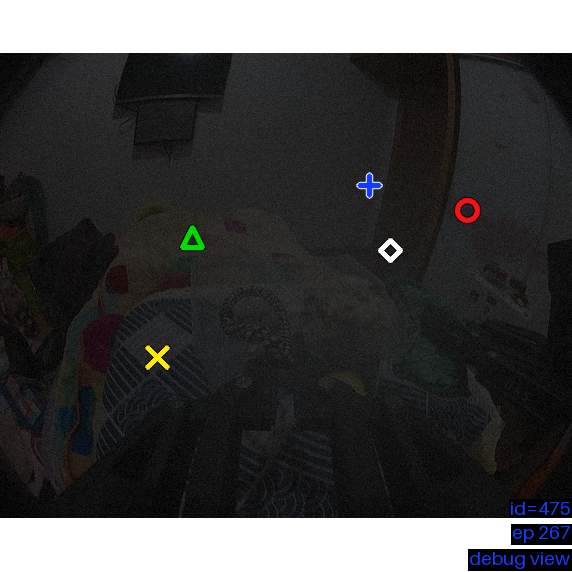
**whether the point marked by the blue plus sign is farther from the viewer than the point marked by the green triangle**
yes

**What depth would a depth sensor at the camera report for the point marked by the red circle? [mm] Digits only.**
871

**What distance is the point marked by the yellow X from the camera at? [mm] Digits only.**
208

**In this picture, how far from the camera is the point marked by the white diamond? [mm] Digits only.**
2071

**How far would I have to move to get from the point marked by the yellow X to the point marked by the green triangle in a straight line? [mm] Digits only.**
531

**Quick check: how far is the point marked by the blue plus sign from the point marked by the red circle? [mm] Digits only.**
1273

